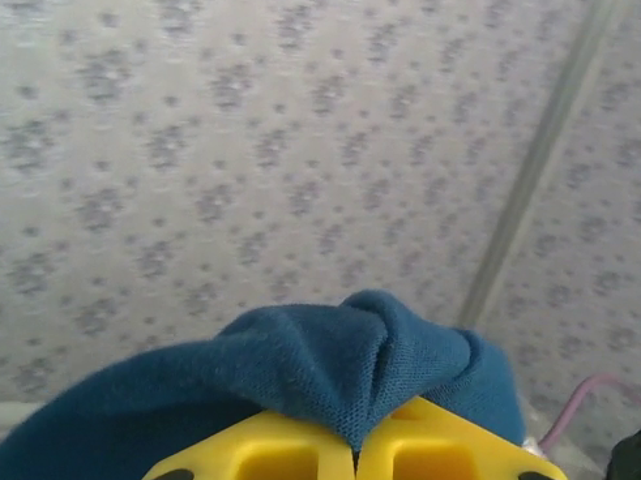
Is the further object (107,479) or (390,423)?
(107,479)

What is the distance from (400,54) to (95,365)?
49.9 cm

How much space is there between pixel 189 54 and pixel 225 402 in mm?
437

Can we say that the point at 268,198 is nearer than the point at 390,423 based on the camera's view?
No

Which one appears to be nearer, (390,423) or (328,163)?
(390,423)

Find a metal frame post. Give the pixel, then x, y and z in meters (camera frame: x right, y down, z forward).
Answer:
(556, 128), at (0.376, -0.178, 0.790)

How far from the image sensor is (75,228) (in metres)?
0.496

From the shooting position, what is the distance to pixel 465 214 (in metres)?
0.831

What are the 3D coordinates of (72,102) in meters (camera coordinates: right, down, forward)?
(-0.209, -0.116, 0.438)

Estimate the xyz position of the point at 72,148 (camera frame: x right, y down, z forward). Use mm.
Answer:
(-217, -81, 457)

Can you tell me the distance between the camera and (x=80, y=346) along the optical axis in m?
0.566

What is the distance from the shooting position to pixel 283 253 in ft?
2.154

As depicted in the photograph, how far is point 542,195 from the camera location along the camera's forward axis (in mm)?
841

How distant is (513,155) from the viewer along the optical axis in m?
0.816

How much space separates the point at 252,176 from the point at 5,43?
0.837 ft

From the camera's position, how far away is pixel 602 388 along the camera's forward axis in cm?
78.8

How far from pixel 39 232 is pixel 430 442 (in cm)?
49.3

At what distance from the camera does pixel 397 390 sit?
78 mm
